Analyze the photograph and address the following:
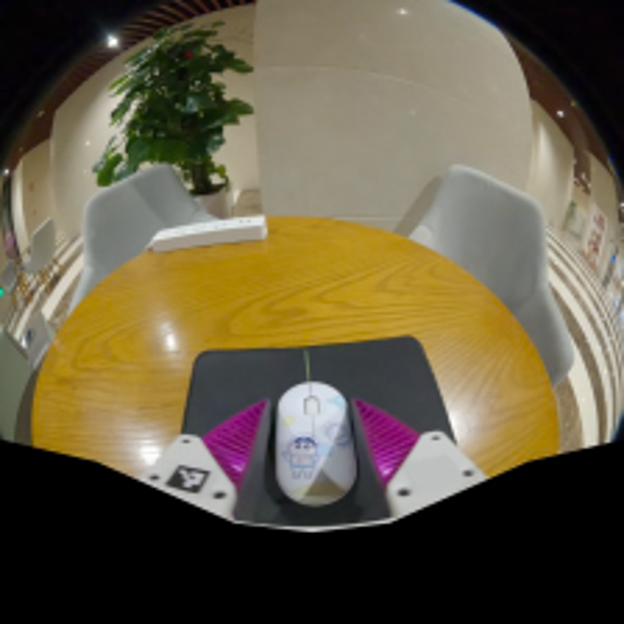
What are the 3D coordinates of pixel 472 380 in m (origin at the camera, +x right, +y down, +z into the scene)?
(0.174, 0.075, 0.216)

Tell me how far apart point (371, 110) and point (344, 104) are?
4.03 inches

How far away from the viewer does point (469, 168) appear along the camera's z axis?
2.189 ft

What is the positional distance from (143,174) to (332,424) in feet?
3.792

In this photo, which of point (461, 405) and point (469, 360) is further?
point (469, 360)

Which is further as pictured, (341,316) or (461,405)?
(341,316)

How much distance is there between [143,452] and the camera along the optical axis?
0.161 metres

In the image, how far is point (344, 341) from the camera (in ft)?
0.851

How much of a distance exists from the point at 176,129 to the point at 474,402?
170.7 centimetres

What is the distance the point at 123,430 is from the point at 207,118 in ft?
4.446

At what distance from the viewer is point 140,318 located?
0.285 m

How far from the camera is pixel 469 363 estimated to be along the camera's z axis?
231 mm

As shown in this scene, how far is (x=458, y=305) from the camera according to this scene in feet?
0.974

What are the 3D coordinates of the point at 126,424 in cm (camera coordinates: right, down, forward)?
(-19.8, 12.1, 17.8)

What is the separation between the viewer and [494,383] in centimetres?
20.9

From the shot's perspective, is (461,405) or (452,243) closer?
(461,405)

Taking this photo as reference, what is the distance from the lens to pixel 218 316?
0.287 meters

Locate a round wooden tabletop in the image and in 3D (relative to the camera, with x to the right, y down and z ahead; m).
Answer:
(168, 335), at (-0.179, 0.030, 0.265)

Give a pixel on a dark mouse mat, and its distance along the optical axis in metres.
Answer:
[238, 391], 0.217 metres
